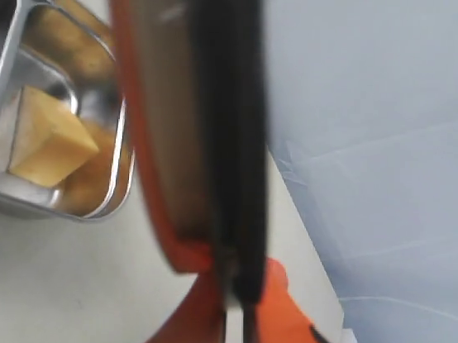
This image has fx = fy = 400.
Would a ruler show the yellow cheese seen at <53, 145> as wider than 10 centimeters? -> No
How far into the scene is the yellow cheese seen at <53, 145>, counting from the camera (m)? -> 0.262 meters
